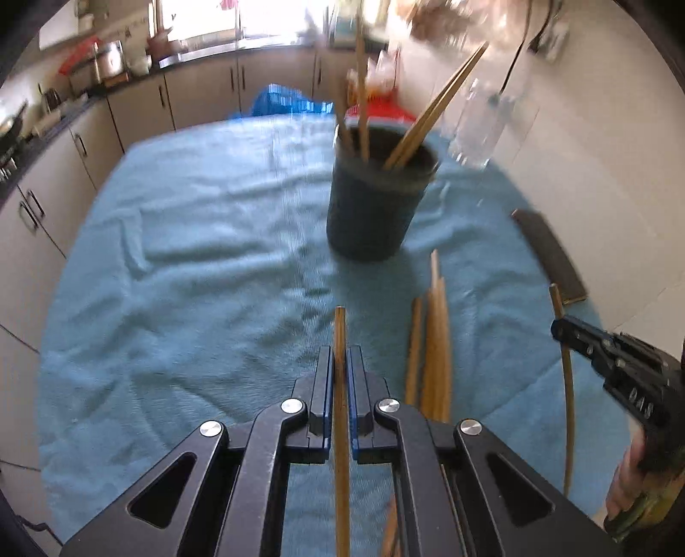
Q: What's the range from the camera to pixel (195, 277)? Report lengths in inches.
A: 8 inches
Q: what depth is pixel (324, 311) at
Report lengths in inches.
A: 8 inches
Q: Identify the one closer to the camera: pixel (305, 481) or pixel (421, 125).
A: pixel (305, 481)
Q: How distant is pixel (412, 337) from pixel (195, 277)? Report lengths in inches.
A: 8 inches
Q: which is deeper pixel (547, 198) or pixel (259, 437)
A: pixel (547, 198)
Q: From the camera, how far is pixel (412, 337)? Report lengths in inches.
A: 8 inches
